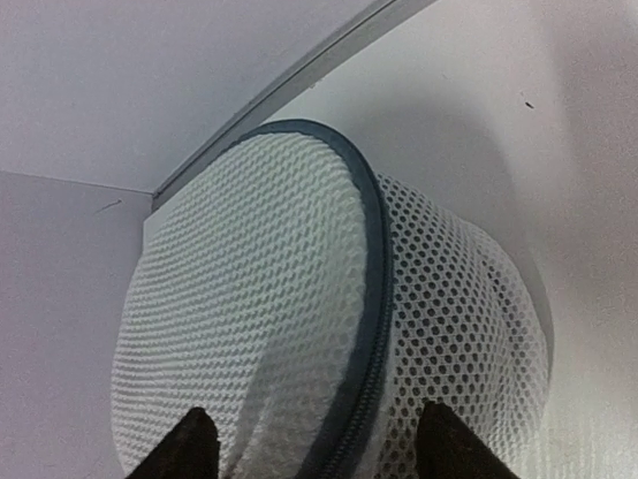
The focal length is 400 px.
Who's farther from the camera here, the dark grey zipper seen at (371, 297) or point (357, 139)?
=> Point (357, 139).
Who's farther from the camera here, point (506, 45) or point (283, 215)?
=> Point (506, 45).
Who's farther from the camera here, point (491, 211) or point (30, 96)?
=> Point (30, 96).
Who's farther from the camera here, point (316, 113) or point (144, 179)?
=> Point (144, 179).
